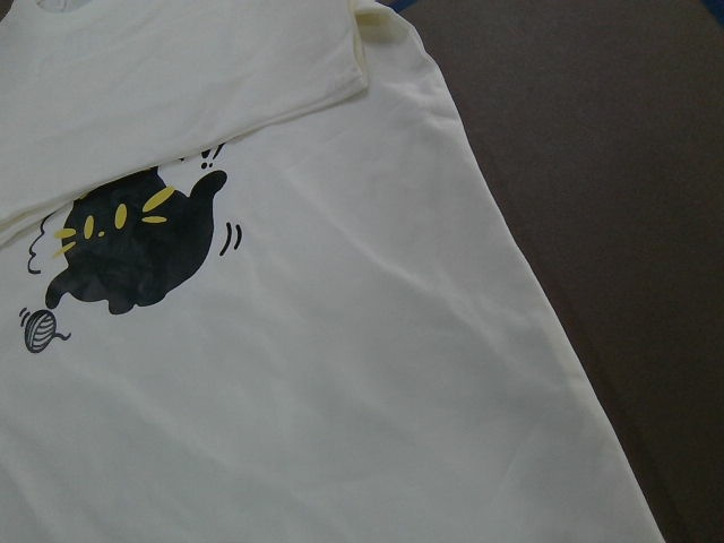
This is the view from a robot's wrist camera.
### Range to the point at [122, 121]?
The point at [122, 121] sits about 0.402 metres away.

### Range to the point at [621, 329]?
The point at [621, 329] sits about 0.228 metres away.

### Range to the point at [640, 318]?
The point at [640, 318] sits about 0.227 metres away.

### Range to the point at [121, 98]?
The point at [121, 98] sits about 0.412 metres away.

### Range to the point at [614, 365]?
The point at [614, 365] sits about 0.225 metres away.

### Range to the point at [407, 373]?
The point at [407, 373] sits about 0.258 metres away.

